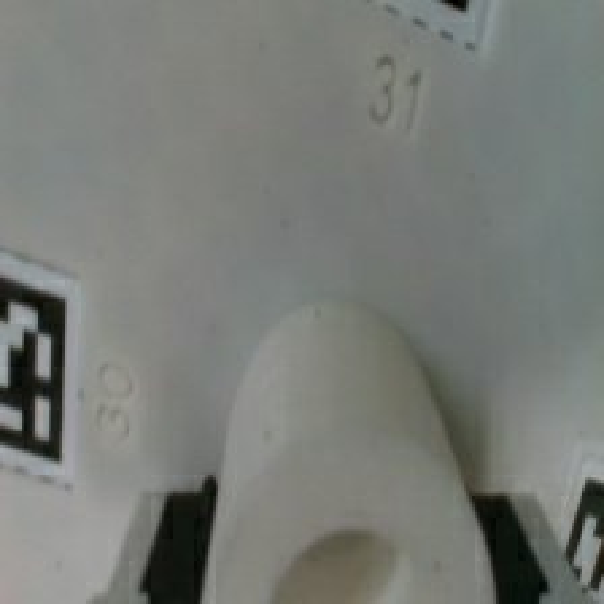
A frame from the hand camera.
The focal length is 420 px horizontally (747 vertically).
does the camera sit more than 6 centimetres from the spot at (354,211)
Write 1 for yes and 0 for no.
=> 1
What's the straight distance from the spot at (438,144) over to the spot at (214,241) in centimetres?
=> ~5.1 centimetres.
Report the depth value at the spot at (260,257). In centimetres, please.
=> ~8.8 centimetres.
